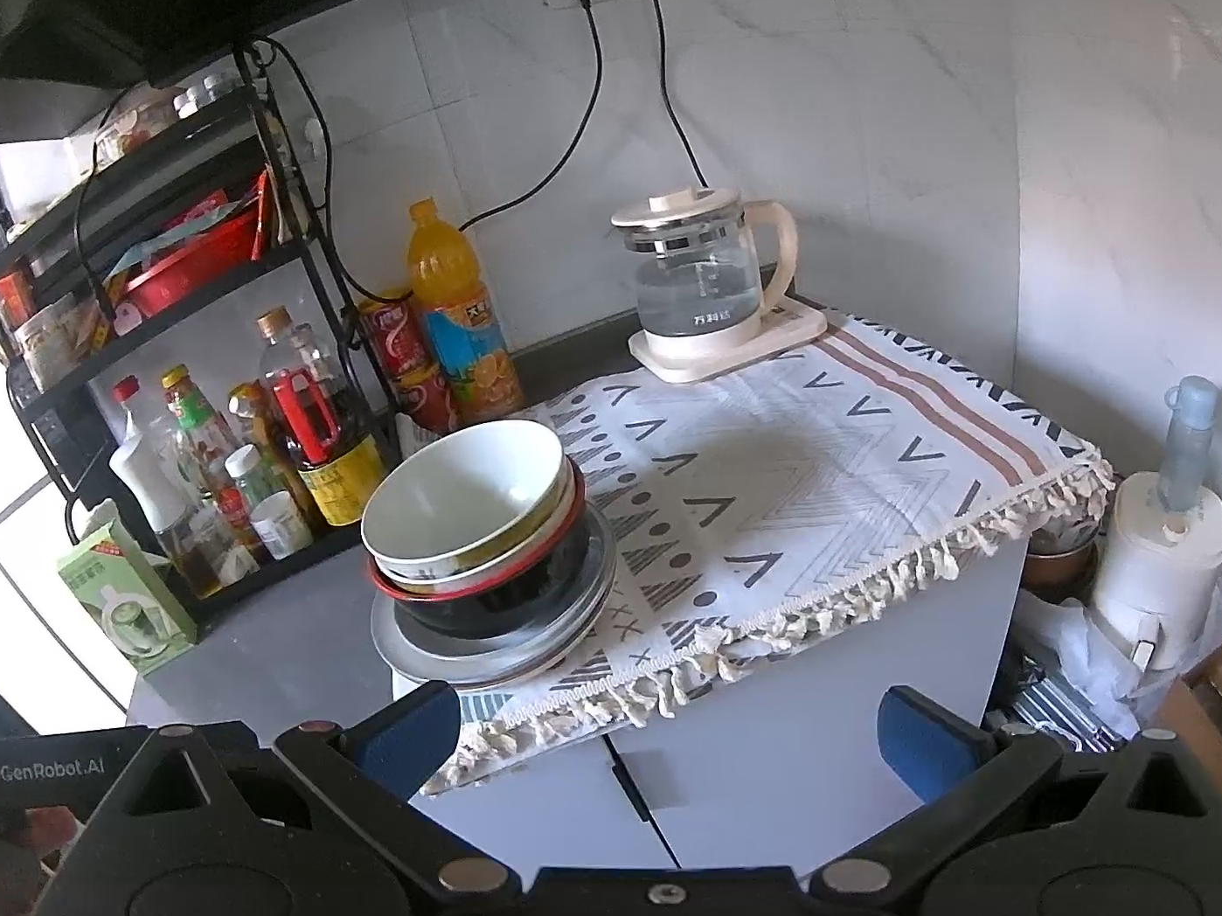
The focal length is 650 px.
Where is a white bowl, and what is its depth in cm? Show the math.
Location: (484, 485)
Opposite edges: (368, 549), (562, 448)
Span in the image = sqrt((562 - 368)^2 + (549 - 448)^2) = 219 px
Actual span: about 14.7 cm
Depth = focal length * actual span / span in the image = 650 * 14.7 / 219 = 43.6 cm
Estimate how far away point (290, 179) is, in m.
0.53
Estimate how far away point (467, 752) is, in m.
0.41
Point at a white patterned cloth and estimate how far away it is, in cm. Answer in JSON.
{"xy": [781, 501], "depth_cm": 53.4}
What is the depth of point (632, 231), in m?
0.64
